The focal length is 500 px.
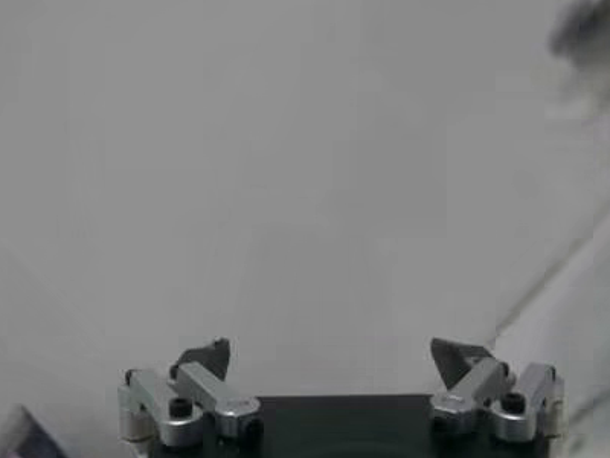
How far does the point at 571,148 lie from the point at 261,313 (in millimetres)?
464

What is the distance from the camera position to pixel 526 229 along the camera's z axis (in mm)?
650

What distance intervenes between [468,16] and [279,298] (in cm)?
44.3

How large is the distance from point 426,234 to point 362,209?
0.299 feet

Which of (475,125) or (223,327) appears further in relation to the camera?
(223,327)

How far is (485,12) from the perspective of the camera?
24.19 inches

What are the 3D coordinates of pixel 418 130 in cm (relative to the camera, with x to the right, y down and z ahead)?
(14.7, -12.7, 64.9)

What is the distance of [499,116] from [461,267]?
0.657ft

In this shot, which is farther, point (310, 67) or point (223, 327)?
point (223, 327)

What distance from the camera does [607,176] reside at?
2.055ft

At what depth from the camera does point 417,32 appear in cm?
62.8

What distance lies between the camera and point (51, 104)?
70.4 centimetres

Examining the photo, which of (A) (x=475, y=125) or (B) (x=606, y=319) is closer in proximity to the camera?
(B) (x=606, y=319)

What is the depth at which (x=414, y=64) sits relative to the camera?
636mm

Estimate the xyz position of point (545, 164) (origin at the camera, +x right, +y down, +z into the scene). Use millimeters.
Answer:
(306, -82, 634)

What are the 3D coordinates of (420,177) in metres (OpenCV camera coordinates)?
(0.151, -0.067, 0.658)

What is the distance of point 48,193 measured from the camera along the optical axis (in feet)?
2.391

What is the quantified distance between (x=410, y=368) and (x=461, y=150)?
0.305m

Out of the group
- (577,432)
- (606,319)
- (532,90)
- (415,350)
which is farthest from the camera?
(415,350)

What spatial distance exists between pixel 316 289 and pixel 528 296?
11.10 inches

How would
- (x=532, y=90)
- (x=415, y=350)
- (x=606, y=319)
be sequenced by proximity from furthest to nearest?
(x=415, y=350), (x=532, y=90), (x=606, y=319)

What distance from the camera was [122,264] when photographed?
2.415 feet

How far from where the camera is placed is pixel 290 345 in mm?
720
